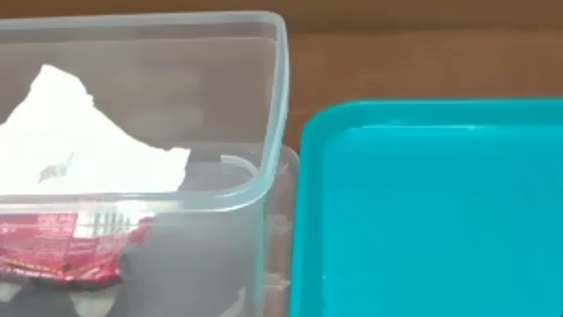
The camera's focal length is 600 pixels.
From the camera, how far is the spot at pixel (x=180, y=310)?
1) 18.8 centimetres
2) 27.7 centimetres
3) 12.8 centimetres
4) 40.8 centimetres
2
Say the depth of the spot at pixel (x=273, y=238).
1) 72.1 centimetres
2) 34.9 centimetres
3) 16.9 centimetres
2
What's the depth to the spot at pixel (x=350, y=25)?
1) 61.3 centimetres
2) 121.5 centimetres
1
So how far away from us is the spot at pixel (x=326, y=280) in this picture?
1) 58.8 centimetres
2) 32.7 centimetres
2
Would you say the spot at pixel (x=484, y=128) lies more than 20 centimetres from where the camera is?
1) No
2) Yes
2
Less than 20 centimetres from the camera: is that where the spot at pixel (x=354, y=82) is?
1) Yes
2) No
2
